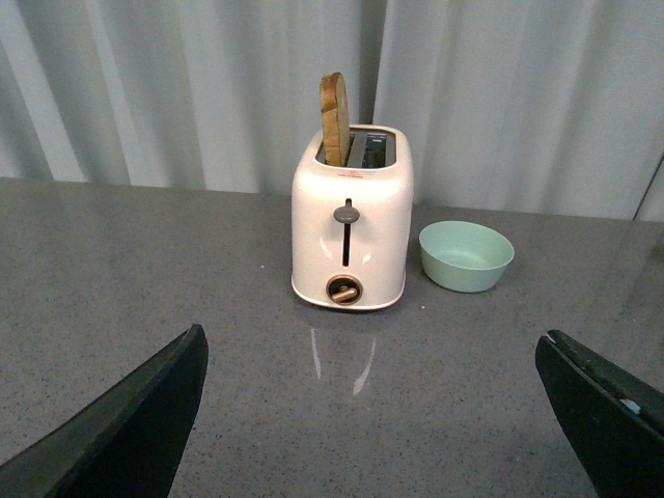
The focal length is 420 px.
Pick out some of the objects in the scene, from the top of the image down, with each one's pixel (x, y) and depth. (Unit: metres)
1. bread slice: [332, 86]; 0.428 m
2. white curtain: [540, 106]; 0.633 m
3. white toaster: [351, 223]; 0.373 m
4. mint green bowl: [458, 255]; 0.585 m

